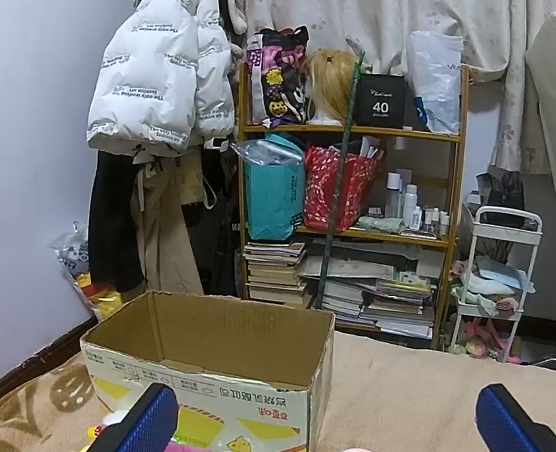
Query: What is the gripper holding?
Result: The gripper isn't holding anything; its fingers are wide apart.
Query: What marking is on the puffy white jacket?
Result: It has lines of small dark lettering printed across it.
Query: Find the real distance, not the image one, between the white cart located at column 495, row 276 and the wooden shelf located at column 413, row 240. Roughly is fine. Reply in plain English.
Result: It's about 27 cm.
Query: Roughly how much farther back than the spot at column 513, row 276 is the spot at column 203, row 201? Roughly is fine. Reply in plain English.
Result: That's about 34 cm.
Query: Tell me the distance from the camera to the wooden shelf located at column 413, row 240. Roughly is fine. Reply in plain English.
Result: Depth: 102 cm.
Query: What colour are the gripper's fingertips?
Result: Dark blue
